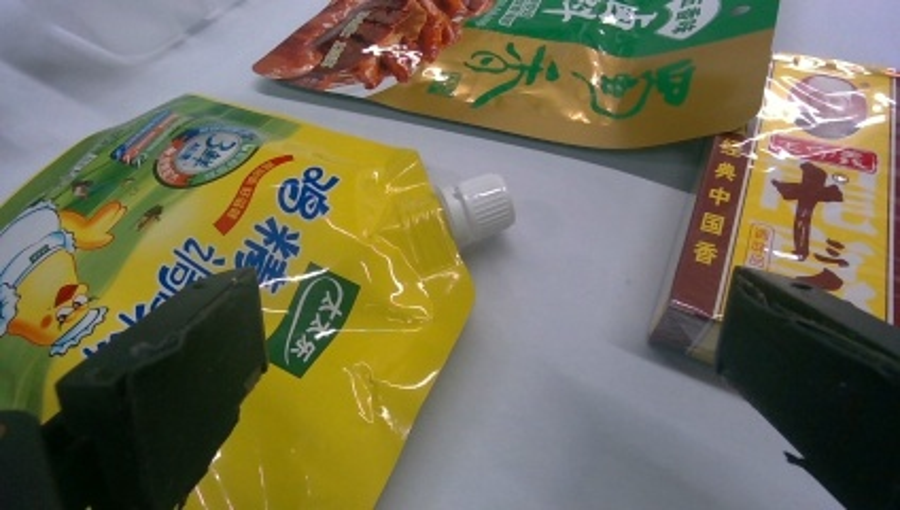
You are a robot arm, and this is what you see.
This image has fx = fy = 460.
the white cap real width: 0.8in
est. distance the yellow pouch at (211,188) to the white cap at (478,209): 3.8in
